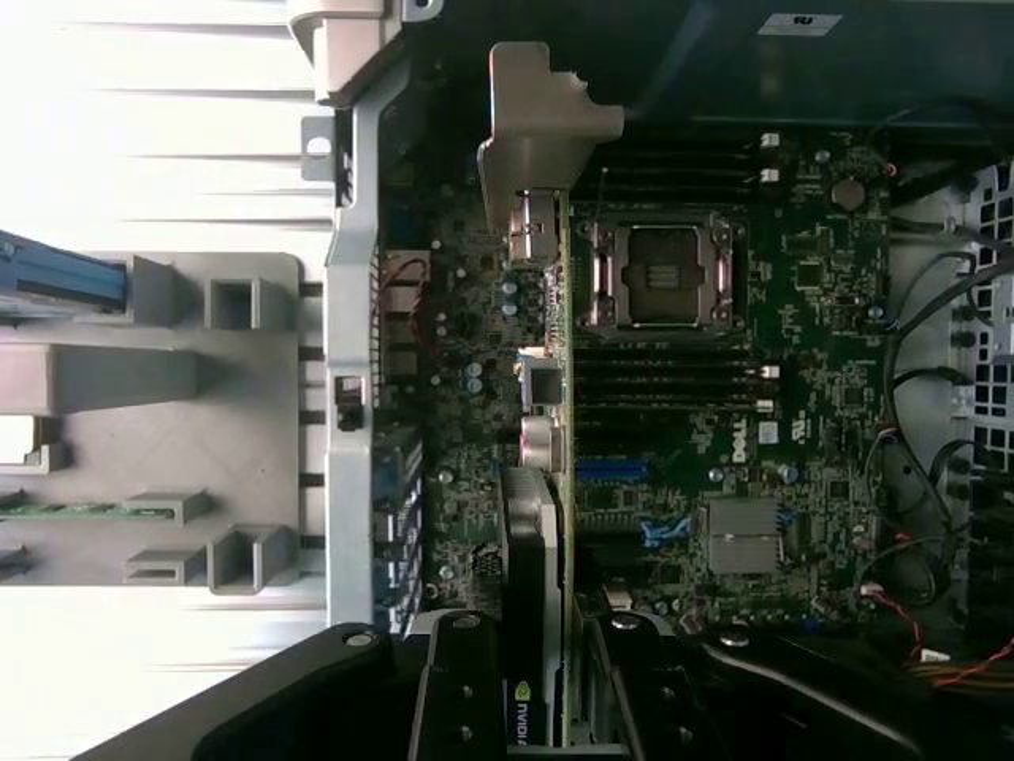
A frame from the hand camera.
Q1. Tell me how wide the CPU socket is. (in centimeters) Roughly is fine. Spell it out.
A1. Eight centimetres

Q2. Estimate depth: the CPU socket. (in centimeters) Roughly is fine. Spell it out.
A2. Thirty-seven centimetres

